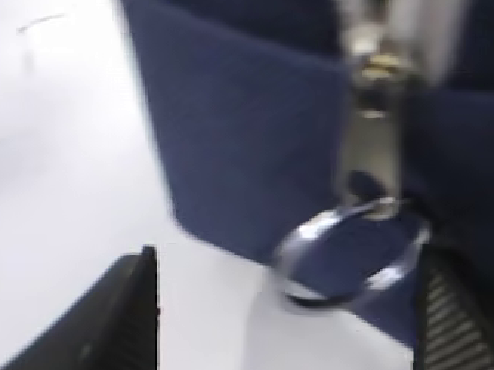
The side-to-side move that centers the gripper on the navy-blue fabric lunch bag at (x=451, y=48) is 2 cm right.
